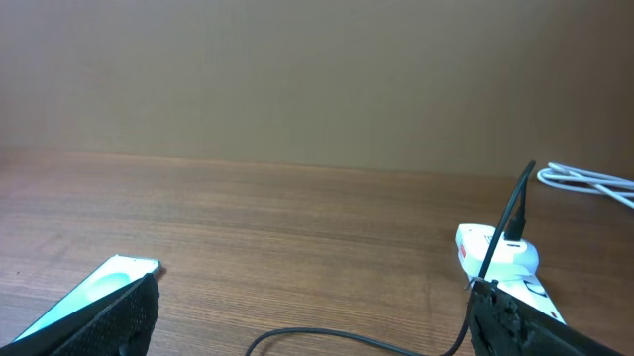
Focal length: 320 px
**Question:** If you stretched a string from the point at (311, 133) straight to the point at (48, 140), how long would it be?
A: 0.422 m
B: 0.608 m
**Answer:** B

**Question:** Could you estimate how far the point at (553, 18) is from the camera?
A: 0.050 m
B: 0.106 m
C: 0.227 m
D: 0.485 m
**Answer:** D

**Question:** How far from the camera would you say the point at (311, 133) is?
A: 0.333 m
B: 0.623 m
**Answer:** B

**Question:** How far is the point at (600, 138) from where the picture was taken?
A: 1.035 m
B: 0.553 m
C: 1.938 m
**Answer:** B

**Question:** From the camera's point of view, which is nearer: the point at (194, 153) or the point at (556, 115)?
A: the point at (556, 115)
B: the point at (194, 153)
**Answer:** A

